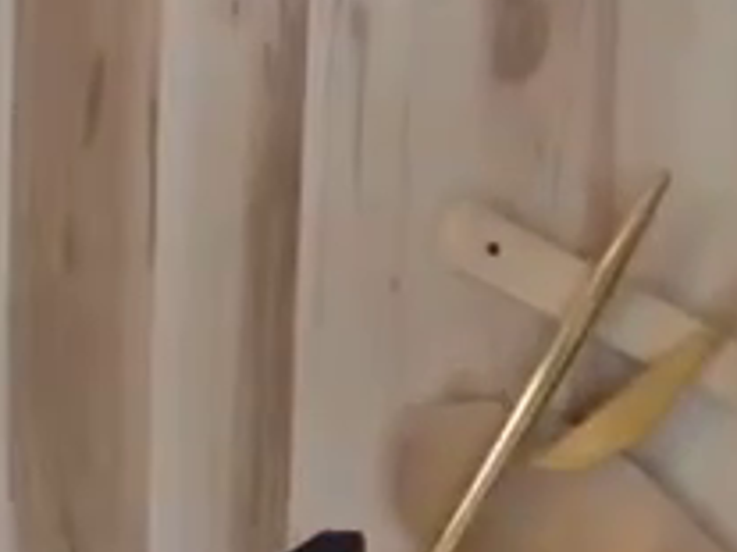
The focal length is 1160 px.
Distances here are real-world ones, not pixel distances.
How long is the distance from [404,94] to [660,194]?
8.6cm

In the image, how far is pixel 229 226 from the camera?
36.8 cm

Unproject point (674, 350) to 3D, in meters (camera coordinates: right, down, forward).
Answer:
(0.097, 0.024, 0.359)

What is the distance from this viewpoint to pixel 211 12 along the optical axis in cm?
36.7

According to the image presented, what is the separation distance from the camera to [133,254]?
368mm

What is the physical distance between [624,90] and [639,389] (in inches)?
3.70

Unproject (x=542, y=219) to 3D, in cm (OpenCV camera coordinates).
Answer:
(5.6, -1.7, 36.5)

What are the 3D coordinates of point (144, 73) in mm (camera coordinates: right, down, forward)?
(-67, -60, 368)

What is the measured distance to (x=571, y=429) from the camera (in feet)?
1.176

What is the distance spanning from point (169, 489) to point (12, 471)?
0.160 feet

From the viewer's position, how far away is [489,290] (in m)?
0.365

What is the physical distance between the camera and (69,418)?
1.208ft

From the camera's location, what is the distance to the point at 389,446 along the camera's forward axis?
1.203ft

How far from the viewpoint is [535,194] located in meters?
0.365

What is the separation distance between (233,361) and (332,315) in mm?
34

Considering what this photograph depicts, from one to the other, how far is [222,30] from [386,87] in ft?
0.171

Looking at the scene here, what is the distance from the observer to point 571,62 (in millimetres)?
365

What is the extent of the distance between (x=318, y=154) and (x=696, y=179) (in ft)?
0.391
